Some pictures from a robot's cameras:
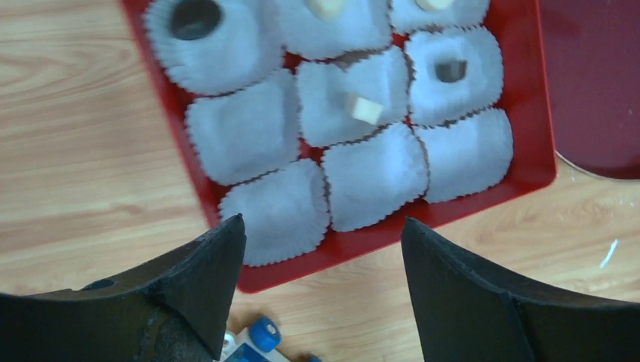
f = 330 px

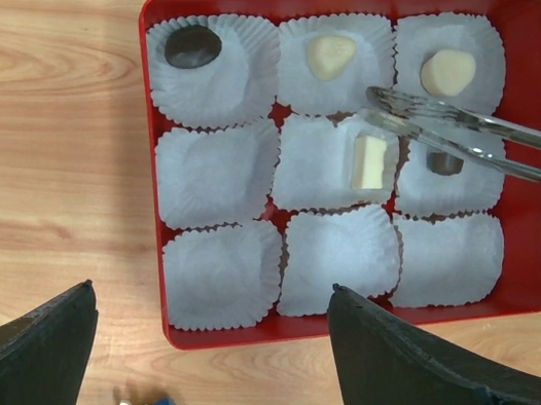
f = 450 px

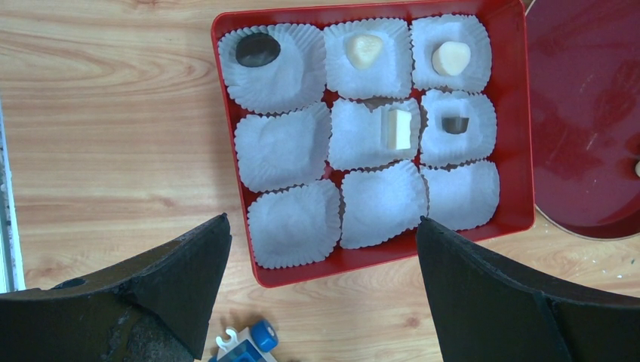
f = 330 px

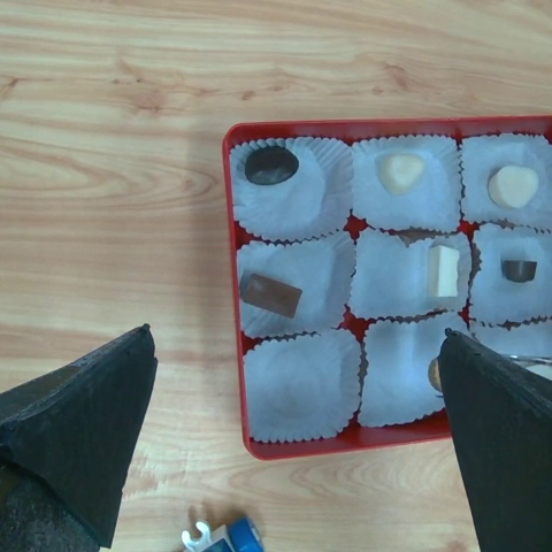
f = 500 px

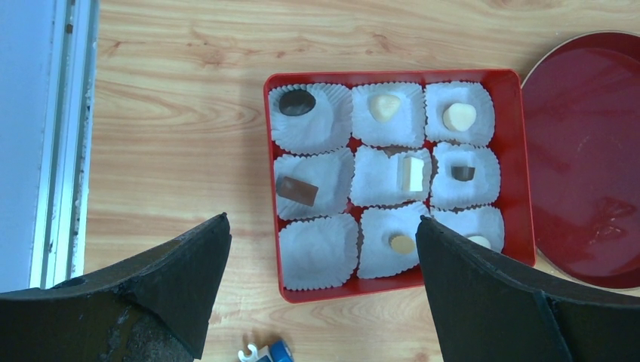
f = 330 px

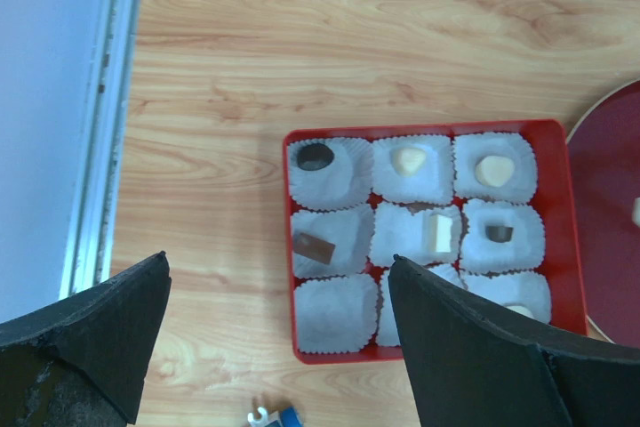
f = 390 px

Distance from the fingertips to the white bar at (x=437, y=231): twenty-six centimetres.
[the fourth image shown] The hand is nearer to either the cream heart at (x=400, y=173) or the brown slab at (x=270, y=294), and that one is the brown slab.
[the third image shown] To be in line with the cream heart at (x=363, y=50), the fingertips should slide three centimetres right.
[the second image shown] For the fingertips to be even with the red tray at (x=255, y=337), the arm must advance five centimetres.
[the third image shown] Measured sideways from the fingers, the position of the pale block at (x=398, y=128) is seven centimetres right.
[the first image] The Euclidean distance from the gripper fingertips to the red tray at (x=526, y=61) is twenty centimetres.
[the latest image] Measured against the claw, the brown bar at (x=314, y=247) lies right.
